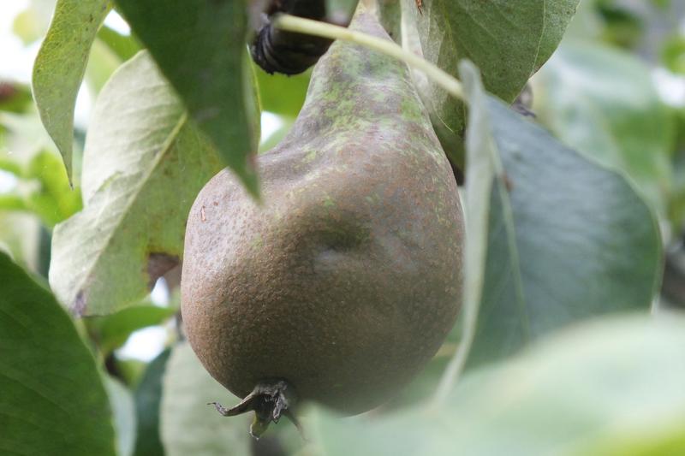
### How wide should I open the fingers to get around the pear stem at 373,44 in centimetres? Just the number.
0.3

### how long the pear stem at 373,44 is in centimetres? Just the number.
4.5

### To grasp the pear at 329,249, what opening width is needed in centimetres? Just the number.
6.2

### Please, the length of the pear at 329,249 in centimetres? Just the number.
9.1

